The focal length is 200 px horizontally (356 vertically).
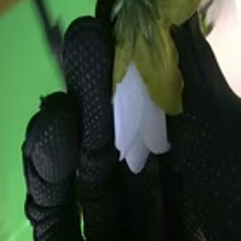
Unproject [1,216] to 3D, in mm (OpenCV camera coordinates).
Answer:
(-637, 287, 1059)

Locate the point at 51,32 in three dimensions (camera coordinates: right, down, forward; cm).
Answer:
(-12.7, -9.1, 37.0)

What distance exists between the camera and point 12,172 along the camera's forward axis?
3.463 feet

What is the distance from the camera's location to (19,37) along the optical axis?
1.025 m

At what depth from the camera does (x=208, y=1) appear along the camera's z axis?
254.2 centimetres

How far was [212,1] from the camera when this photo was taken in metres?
2.548

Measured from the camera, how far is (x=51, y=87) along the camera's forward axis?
1083 millimetres

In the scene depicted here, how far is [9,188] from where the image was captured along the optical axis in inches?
41.63

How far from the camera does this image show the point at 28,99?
3.449 ft

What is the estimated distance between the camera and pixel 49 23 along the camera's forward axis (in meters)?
0.370

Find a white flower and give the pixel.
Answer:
(137,120)
